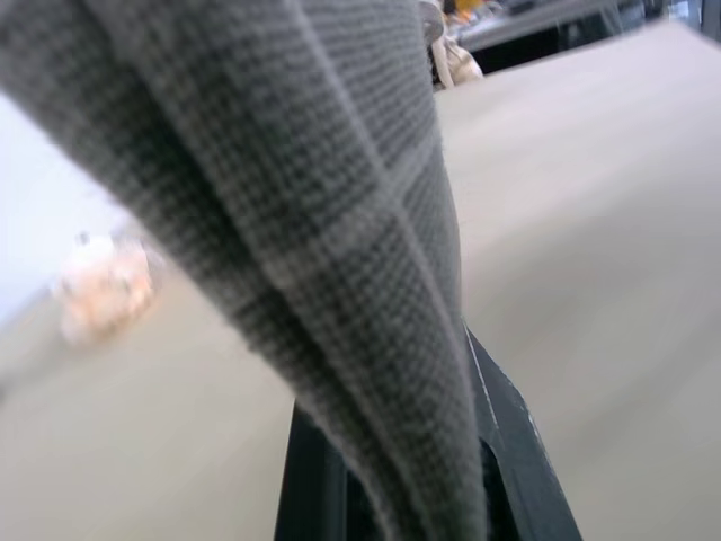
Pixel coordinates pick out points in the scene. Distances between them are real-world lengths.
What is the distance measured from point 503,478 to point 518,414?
0.036 feet

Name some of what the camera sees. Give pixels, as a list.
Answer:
- plaid fabric (337,227)

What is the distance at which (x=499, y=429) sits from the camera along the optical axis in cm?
6.3

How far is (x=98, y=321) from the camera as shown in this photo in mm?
407

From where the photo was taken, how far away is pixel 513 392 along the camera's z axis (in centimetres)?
6.9

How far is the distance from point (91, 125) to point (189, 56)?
0.012m

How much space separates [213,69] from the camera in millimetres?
44

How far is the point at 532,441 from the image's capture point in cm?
6.2

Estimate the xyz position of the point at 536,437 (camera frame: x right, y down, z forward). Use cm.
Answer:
(2.5, 2.4, 6.3)

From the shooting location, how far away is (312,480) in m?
0.060

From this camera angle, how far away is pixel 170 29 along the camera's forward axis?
0.042 m

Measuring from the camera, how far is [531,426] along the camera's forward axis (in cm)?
6.4

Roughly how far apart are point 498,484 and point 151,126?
0.197ft

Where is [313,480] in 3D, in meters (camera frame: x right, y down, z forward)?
(-0.006, 0.029, 0.060)
